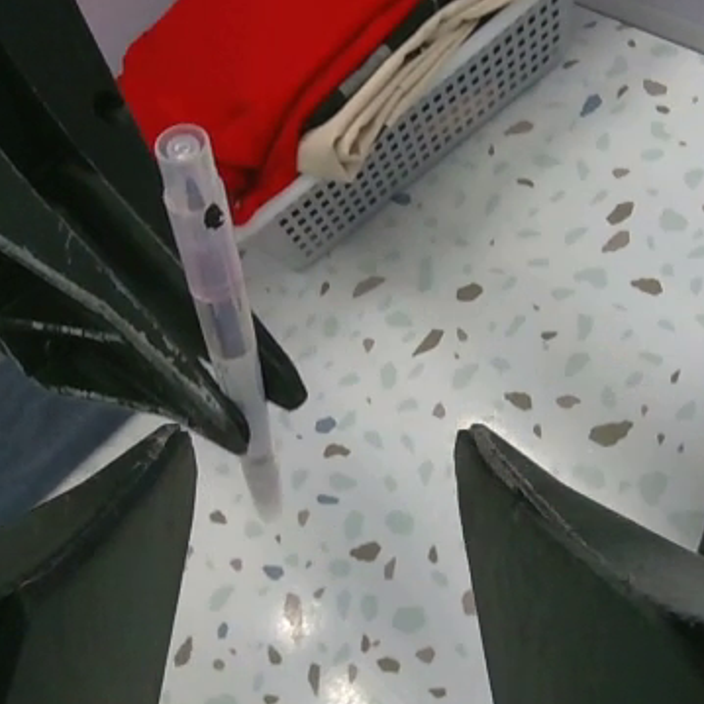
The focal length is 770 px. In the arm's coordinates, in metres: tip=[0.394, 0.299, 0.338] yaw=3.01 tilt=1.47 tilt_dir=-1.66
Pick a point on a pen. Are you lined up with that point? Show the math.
Pen: pixel (199, 208)
Where the gripper would land if lowered vertically: (594, 697)
Offset right in the picture ≈ 0.004 m
Offset up in the picture ≈ 0.016 m
Picture right, in the arm's axes = (cos(yaw), sin(yaw)) = (cos(3.01), sin(3.01)) = (-0.991, 0.131)
Picture up, in the arm's axes = (-sin(yaw), cos(yaw)) = (-0.131, -0.991)
Move = offset right × picture right + offset up × picture up = 0.004 × (-0.991, 0.131) + 0.016 × (-0.131, -0.991) = (-0.006, -0.015) m
Goal = tip + move = (0.394, 0.299) + (-0.006, -0.015) = (0.388, 0.284) m
Distance to move = √((-0.006)² + (-0.015)²) = 0.016 m
Lined up (within 0.02 m)? 0.016 < 0.02, so yes
